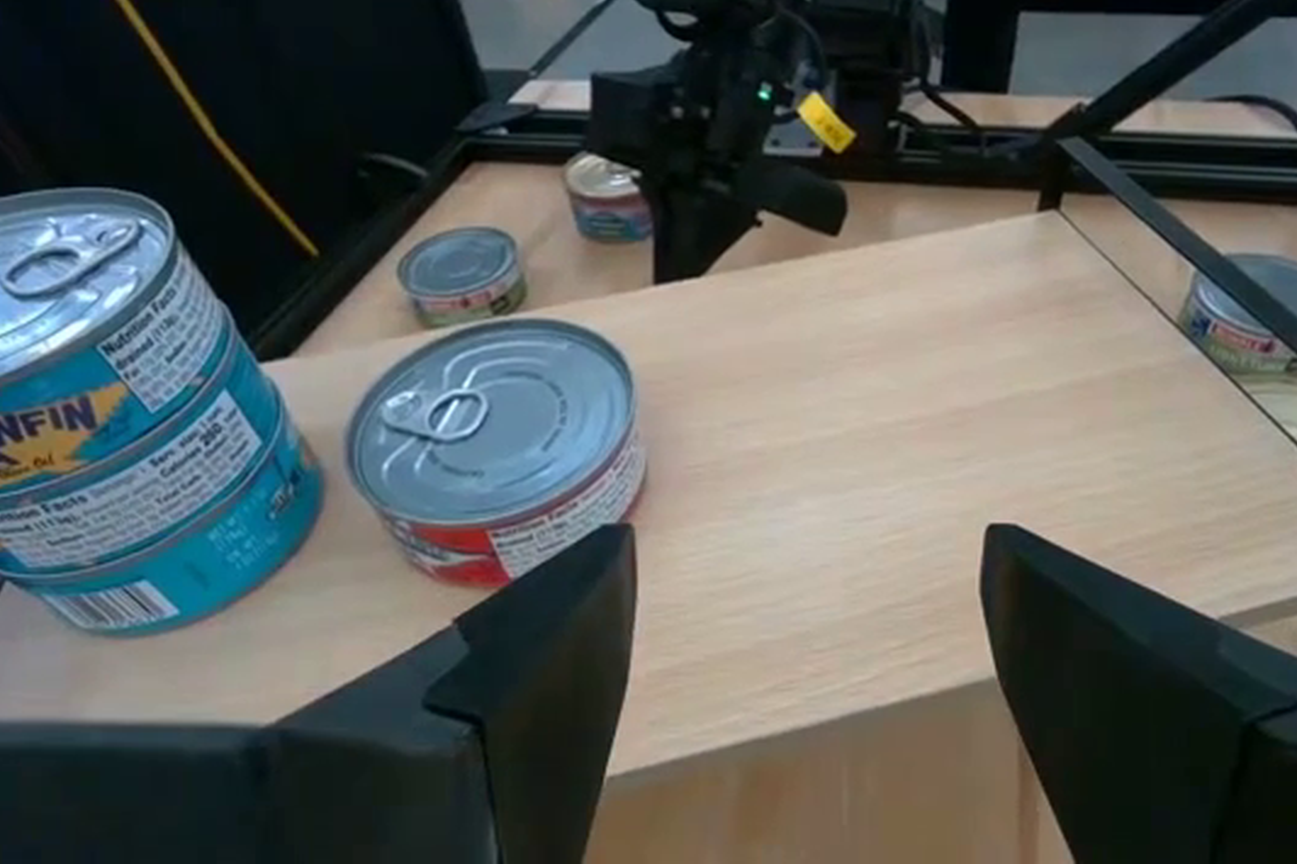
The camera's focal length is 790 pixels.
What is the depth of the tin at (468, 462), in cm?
23.0
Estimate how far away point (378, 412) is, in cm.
24.5
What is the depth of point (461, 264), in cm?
56.7
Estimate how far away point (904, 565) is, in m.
0.235
